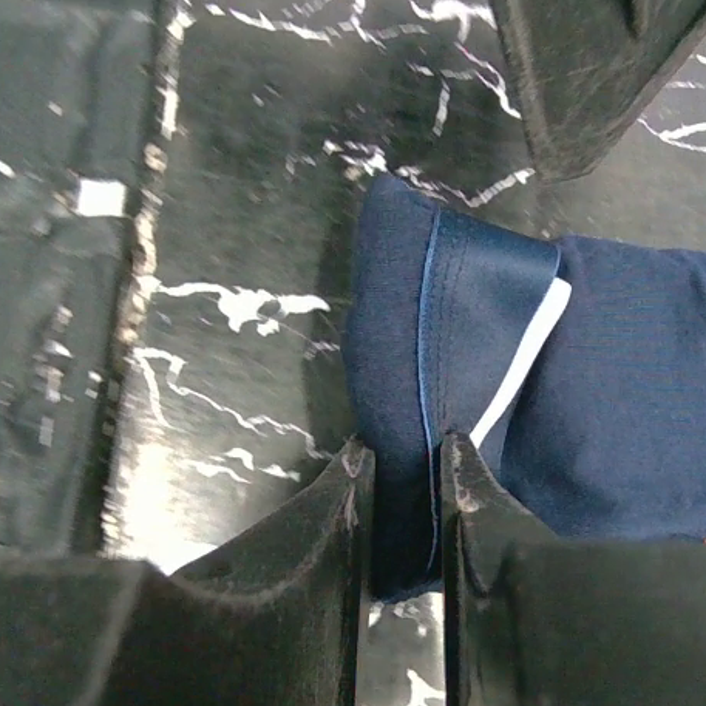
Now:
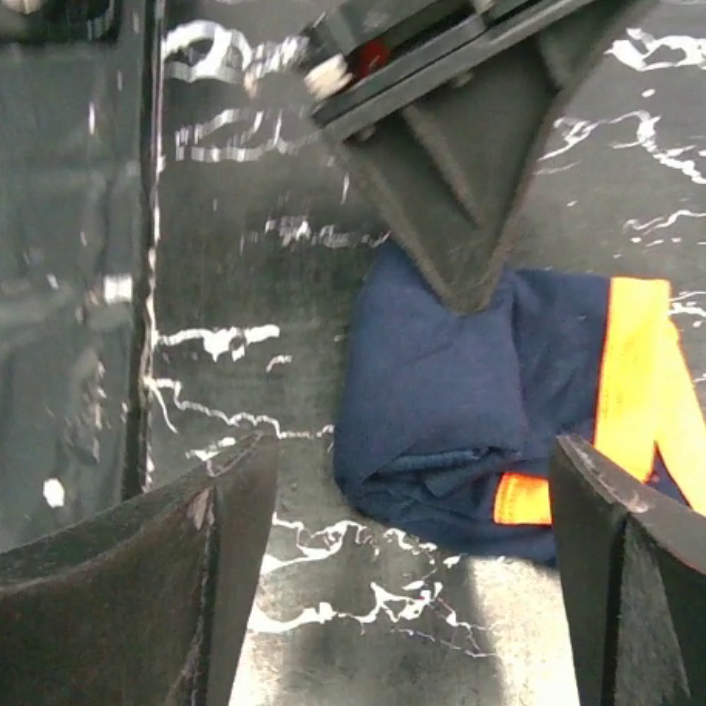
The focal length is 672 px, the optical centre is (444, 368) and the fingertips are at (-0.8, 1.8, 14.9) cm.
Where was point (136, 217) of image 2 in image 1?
[138, 91]
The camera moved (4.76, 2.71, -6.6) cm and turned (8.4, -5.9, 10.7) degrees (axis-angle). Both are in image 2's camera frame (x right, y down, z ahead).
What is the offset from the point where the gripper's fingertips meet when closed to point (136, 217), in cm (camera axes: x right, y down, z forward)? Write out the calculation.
Same point in image 1: (138, 91)
Lens distortion: small
Corrected for the turn = (138, 91) rotated by (-8.4, 5.9, -10.7) degrees = (195, 258)
Parallax in x = 195 - 136 = 59 px
Pixels from centre = 195 - 444 = -249 px
Depth = (focal length * move right - pixels from centre * move ahead) / parallax = (672 * 4.76 - (-249) * (-6.6)) / 59 = (3198.72 - 1643.4) / 59 = 1555.32 / 59 = 26.4 cm
Right of the camera = (x - centre x) * depth / focal length = (136 - 444) * 26.4 / 672 = -12.1 cm
Down from the camera = (y - centre y) * depth / focal length = (217 - 368) * 26.4 / 672 = -5.9 cm
Offset = (right, down, depth) - fingertips = (-12.1, -5.9, 26.4) - (-0.8, 1.8, 14.9) = (-11.3, -7.7, 11.5) cm
Between the fingers? no
